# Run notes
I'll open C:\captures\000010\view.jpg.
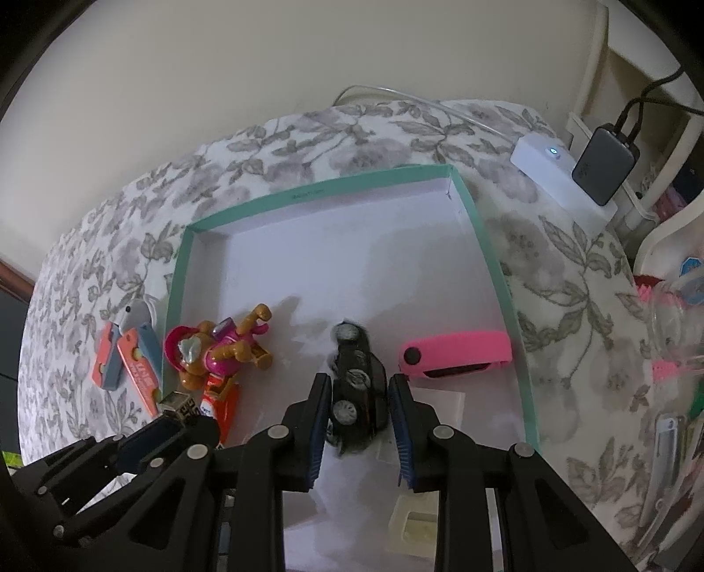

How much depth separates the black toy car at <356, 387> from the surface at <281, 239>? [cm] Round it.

8 centimetres.

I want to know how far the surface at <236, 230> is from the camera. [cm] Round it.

22 centimetres.

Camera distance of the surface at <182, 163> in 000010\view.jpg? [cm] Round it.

30 centimetres.

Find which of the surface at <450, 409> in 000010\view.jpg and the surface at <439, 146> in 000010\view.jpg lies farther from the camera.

The surface at <439, 146> in 000010\view.jpg.

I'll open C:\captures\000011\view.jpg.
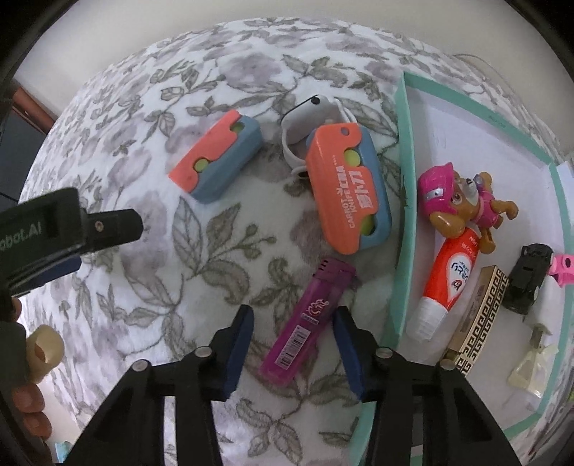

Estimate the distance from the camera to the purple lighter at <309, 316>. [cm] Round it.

12 centimetres.

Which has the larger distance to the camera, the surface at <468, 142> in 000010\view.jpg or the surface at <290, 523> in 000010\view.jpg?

The surface at <468, 142> in 000010\view.jpg.

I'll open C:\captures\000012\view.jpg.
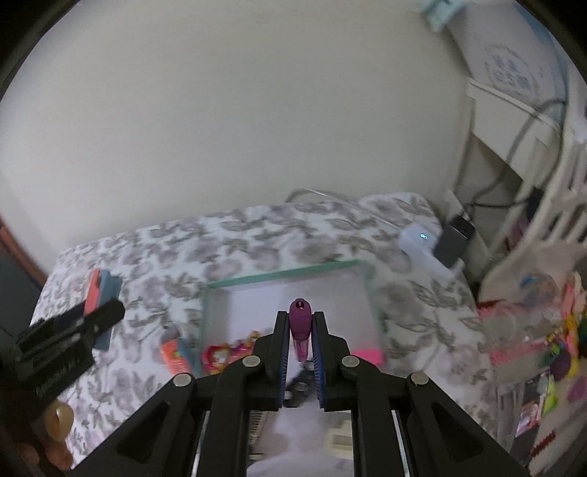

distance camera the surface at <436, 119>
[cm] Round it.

33 centimetres.

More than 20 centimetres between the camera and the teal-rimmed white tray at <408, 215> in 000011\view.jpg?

No.

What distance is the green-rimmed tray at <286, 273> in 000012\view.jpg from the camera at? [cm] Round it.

32 centimetres.

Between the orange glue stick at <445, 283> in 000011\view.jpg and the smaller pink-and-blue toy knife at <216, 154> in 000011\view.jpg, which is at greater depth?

The smaller pink-and-blue toy knife.

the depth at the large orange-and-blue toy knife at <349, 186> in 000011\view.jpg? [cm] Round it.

11 centimetres.

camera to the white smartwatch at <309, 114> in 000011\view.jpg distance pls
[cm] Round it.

12 centimetres.

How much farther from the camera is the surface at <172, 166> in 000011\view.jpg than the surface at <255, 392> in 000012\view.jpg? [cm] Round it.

9 centimetres.

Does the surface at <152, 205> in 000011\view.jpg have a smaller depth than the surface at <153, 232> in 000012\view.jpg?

Yes.

